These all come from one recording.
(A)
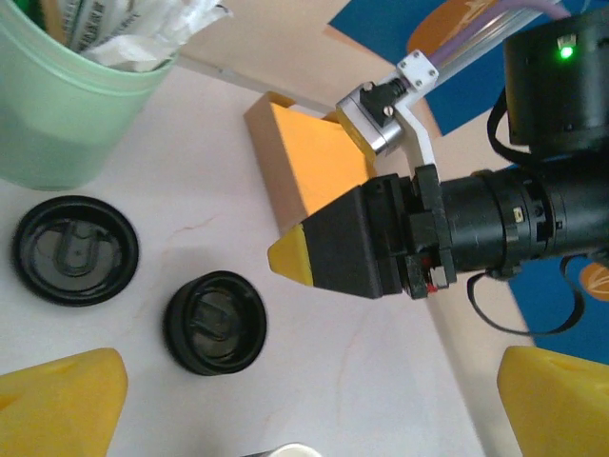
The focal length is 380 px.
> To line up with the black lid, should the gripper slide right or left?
left
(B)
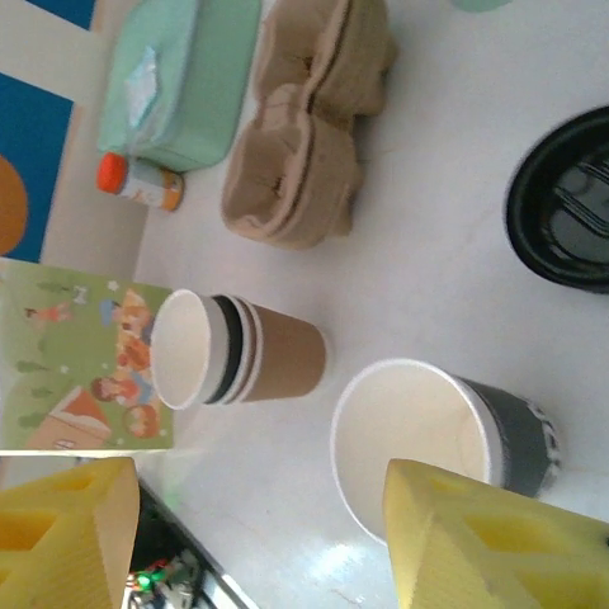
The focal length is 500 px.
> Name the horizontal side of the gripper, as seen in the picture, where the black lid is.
right
